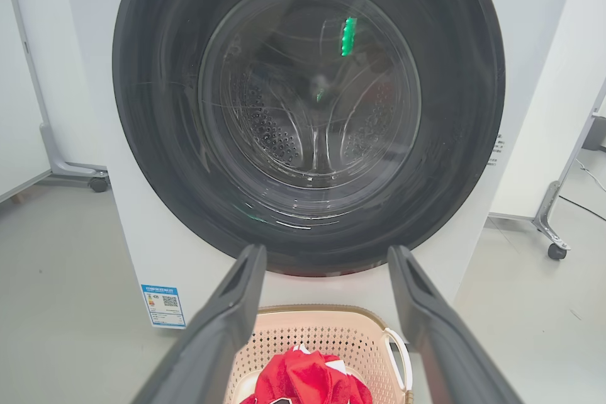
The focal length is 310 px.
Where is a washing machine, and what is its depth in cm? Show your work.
Position in the image: (311, 104)
Edges: (106, 155), (508, 155)
Span in the image = 508 − 106 = 402 px
Physical span ≈ 54.8 cm
Depth = focal length × physical span / span in the image = 310 × 54.8 / 402 = 42.3 cm
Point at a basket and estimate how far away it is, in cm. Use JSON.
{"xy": [339, 330], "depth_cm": 52.0}
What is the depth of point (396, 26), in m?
0.353
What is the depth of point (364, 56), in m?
0.392
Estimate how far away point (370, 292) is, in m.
0.534
